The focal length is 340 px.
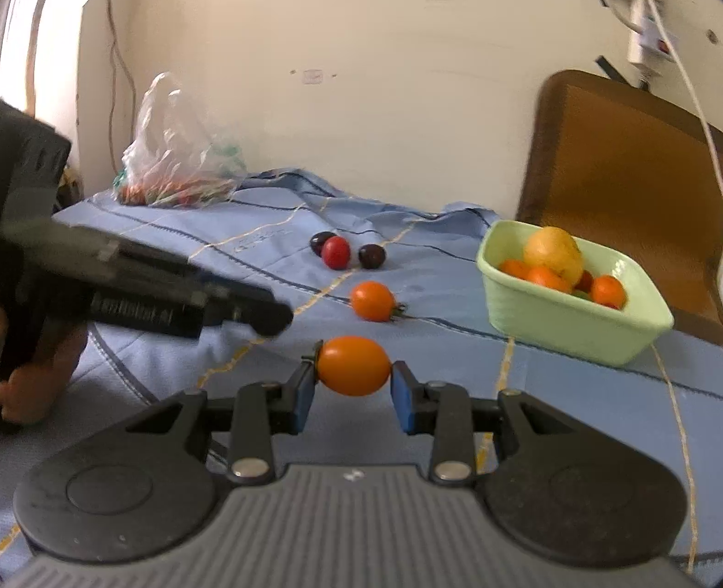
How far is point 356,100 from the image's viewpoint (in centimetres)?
46.0

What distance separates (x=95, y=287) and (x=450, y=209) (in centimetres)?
45.4

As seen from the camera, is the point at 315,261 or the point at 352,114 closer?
the point at 315,261

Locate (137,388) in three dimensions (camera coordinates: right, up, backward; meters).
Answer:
(-0.134, -0.057, -0.170)

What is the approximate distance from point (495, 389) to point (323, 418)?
10.5 cm

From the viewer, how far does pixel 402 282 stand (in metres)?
0.31

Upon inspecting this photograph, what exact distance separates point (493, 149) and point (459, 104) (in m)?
0.08

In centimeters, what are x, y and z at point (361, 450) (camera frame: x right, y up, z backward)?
(0.0, -7.6, -15.5)

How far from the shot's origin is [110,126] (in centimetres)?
61.6

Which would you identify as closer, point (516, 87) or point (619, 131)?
point (619, 131)

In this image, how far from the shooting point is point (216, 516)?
0.140ft

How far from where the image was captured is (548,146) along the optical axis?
36.8 cm

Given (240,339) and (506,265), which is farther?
(506,265)

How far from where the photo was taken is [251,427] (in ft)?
0.23

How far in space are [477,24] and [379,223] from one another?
324mm

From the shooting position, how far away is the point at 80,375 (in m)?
0.17

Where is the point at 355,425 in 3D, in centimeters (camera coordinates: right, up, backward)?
(-0.3, -6.7, -16.8)

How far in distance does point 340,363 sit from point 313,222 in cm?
32.2

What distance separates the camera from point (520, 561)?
0.111 feet

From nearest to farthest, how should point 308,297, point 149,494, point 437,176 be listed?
1. point 149,494
2. point 308,297
3. point 437,176

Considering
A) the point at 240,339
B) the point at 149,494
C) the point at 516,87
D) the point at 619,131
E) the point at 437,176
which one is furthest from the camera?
the point at 437,176

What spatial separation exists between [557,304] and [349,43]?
1.517 feet

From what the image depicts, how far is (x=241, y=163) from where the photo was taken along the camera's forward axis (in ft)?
1.75
